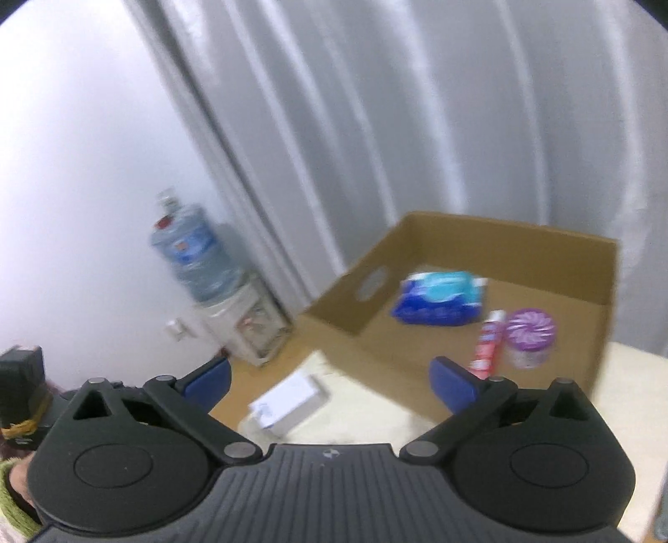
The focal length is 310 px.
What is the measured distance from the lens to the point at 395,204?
0.680m

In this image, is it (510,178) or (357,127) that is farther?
(357,127)

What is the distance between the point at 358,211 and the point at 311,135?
21.8 cm

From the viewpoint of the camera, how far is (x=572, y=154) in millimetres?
346

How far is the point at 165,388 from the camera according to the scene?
3.10 inches

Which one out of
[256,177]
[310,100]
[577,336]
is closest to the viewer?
[577,336]

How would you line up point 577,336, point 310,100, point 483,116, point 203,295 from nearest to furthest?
point 577,336 → point 483,116 → point 310,100 → point 203,295

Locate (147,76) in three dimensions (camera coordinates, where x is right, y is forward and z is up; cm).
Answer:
(-75.5, 88.5, 84.1)

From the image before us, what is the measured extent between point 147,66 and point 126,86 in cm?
12.4

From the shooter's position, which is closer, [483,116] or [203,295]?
[483,116]

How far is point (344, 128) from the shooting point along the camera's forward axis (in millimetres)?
611

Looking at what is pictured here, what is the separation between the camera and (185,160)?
111.6 centimetres

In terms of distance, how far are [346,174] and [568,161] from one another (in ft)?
1.553

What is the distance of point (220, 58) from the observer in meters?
0.512

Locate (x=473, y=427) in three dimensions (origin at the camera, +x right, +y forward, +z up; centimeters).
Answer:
(3.3, 6.4, -3.3)

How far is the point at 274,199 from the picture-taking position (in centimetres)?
71.7

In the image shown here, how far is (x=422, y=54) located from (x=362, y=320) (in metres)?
0.449

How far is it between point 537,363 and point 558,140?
1.083ft

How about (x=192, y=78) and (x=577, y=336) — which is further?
(x=192, y=78)

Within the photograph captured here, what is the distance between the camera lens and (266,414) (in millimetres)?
416

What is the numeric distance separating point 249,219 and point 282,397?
2.000ft

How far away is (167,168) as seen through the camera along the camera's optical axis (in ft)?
3.509

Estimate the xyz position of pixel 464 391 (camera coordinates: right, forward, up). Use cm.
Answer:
(4.1, 9.0, -3.4)
